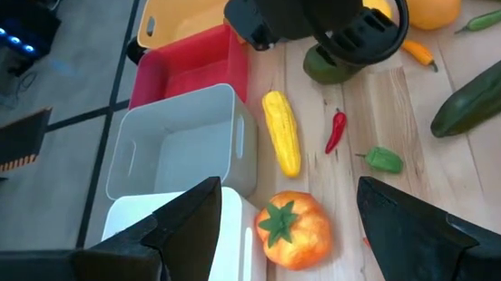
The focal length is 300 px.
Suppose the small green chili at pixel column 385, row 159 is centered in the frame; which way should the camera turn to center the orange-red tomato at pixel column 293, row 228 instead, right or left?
left

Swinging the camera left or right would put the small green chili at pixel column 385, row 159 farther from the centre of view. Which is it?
left

